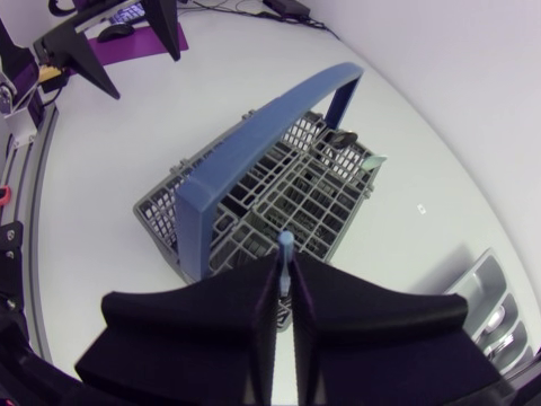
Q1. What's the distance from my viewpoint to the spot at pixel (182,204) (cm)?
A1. Its depth is about 10.9 cm.

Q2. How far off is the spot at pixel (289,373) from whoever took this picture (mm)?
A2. About 240 mm.

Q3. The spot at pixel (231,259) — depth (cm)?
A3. It's about 18.6 cm away.

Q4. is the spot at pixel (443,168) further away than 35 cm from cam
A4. yep

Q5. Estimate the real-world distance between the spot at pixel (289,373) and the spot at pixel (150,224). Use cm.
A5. Somewhere around 21.2 cm.

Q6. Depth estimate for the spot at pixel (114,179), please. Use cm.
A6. I'd estimate 32.6 cm.

